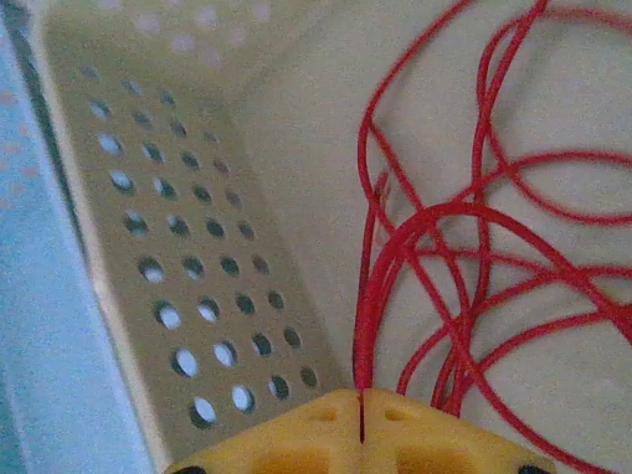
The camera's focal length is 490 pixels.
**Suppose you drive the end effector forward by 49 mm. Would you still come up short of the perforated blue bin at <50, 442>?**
yes

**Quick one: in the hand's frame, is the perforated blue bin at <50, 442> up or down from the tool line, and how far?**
Shift 14.7 cm down.

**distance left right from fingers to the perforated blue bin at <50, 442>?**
About 16.7 cm to the left, I think.

